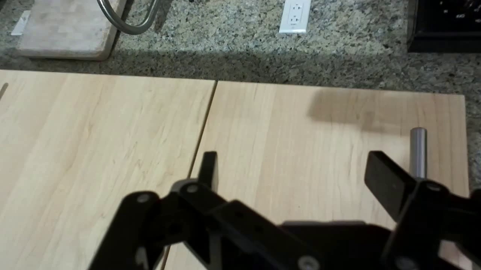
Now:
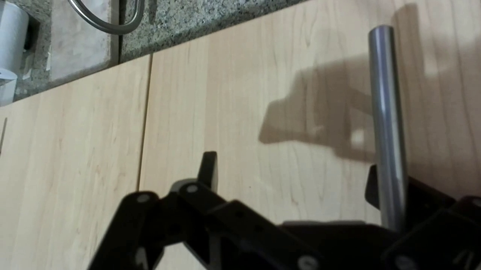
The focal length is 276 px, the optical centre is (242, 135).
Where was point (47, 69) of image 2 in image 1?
[13, 33]
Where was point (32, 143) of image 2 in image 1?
[47, 118]
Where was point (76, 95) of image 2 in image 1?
[119, 89]
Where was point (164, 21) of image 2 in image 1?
[170, 35]
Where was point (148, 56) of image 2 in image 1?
[213, 81]
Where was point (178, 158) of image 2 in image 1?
[234, 172]
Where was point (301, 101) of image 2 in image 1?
[348, 155]
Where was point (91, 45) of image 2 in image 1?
[83, 30]
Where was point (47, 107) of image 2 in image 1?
[76, 89]
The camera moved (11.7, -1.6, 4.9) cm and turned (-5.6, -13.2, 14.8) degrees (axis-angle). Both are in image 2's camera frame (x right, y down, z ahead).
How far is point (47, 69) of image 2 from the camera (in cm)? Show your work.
In image 1: (13, 33)
Lens distortion: small
Corrected for the turn = (13, 33) rotated by (5.6, 13.2, -14.8) degrees = (81, 67)
Parallax in x = 81 - 47 = 34 px
Pixels from centre = 81 - 242 = -161 px
Depth = (focal length * move right - pixels from centre * move ahead) / parallax = (276 * 11.7 - (-161) * 4.9) / 34 = (3229.2 - (-788.9)) / 34 = 4018.1 / 34 = 118.2 cm
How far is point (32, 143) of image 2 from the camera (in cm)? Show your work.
In image 1: (47, 118)
Lens distortion: small
Corrected for the turn = (47, 118) rotated by (5.6, 13.2, -14.8) degrees = (128, 132)
Parallax in x = 128 - 32 = 96 px
Pixels from centre = 128 - 242 = -114 px
Depth = (focal length * move right - pixels from centre * move ahead) / parallax = (276 * 11.7 - (-114) * 4.9) / 96 = (3229.2 - (-558.6)) / 96 = 3787.8 / 96 = 39.5 cm
